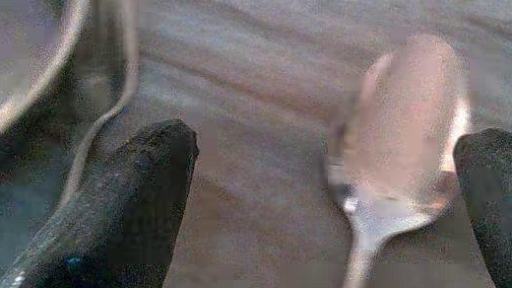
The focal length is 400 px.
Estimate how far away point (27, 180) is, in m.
0.124
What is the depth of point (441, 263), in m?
0.113
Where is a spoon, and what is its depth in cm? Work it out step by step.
Location: (391, 172)
Endpoints: (331, 189), (445, 208)
Apparent size = √((445 − 331)² + (208 − 189)²) = 116 px
Physical size ≈ 3.3 cm
Depth = focal length × physical size / apparent size = 400 × 3.3 / 116 = 11.4 cm
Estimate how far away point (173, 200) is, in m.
0.084
